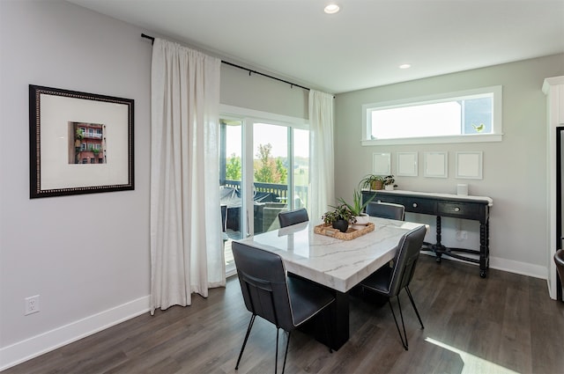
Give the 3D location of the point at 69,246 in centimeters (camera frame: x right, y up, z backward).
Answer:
(-167, -47, -228)

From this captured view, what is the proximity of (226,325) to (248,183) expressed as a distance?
5.85ft

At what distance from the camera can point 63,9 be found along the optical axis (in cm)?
220

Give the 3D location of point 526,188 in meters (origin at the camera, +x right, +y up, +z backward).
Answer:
(2.97, -0.02, -3.53)

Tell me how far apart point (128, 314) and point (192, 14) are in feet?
8.75

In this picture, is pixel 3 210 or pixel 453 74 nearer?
pixel 3 210

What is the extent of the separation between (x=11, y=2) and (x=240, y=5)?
5.07 ft

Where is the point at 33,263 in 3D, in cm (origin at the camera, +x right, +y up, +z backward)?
(-181, -56, -212)

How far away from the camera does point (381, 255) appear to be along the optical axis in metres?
1.97

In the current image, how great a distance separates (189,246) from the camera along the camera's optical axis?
2871 millimetres

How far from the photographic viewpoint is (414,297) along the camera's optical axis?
2980 mm

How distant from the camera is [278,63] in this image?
360 cm

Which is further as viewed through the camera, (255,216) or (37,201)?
(255,216)

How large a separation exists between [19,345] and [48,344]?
0.17 m

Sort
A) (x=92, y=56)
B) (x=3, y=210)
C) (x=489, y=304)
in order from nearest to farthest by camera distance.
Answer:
(x=3, y=210), (x=92, y=56), (x=489, y=304)

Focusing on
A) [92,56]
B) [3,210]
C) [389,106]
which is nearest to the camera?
[3,210]

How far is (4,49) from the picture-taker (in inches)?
76.9

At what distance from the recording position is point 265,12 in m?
2.36

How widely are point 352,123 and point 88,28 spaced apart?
386cm

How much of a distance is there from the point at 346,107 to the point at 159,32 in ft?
10.7

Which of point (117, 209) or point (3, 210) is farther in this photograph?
point (117, 209)

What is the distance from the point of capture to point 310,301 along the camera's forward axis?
1.97m

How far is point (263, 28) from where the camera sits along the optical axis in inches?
104
